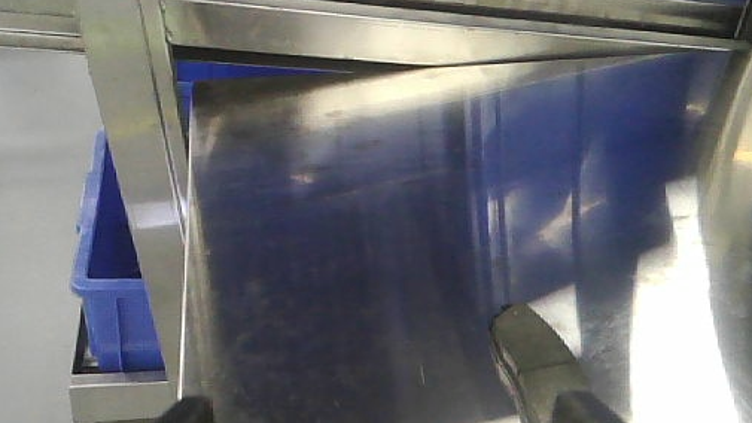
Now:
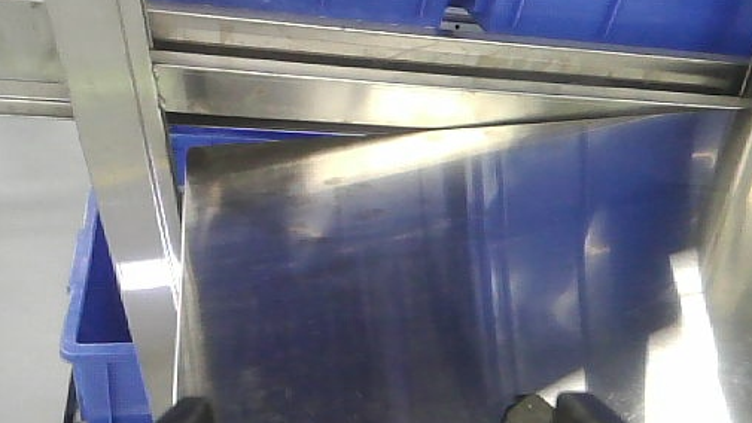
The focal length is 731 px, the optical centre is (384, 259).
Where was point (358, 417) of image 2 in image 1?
[355, 323]
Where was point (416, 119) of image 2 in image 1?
[416, 56]
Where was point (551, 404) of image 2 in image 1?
[537, 313]
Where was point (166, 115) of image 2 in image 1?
[172, 48]
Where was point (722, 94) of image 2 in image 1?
[717, 36]
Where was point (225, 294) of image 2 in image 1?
[230, 214]
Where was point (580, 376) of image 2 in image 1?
[570, 290]
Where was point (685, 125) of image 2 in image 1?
[681, 66]
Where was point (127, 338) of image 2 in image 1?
[136, 274]
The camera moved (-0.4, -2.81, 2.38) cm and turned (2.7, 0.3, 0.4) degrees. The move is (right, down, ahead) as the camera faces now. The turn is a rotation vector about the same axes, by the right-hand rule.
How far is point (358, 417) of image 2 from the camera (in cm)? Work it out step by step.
In image 1: (355, 323)
Lens distortion: small
Corrected for the turn = (355, 323) rotated by (-2.7, -0.3, -0.4) degrees = (352, 358)
Disparity in y = 358 - 417 = -59 px
Pixels from centre = 358 - 259 = 99 px
Depth = (focal length × move down - pixels from centre × move ahead) / disparity = (731 × (-2.81) - 99 × 2.38) / (-59) = (-2054.11 - 235.62) / (-59) = -2289.73 / (-59) = 38.8 cm
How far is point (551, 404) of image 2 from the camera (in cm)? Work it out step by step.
In image 1: (537, 313)
Lens distortion: small
Corrected for the turn = (537, 313) rotated by (-2.7, -0.3, -0.4) degrees = (534, 347)
Disparity in y = 347 - 404 = -57 px
Pixels from centre = 347 - 259 = 88 px
Depth = (focal length × move down - pixels from centre × move ahead) / disparity = (731 × (-2.81) - 88 × 2.38) / (-57) = (-2054.11 - 209.44) / (-57) = -2263.55 / (-57) = 39.7 cm
